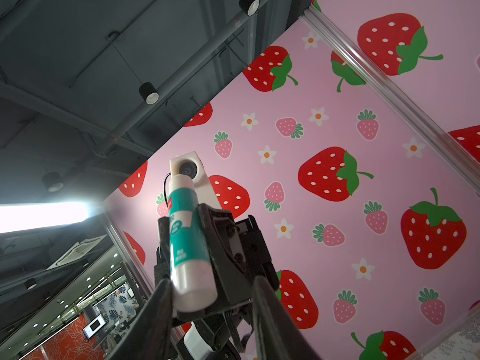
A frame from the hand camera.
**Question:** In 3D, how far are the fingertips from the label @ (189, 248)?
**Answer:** 21 millimeters

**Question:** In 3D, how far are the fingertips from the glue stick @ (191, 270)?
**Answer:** 13 millimeters

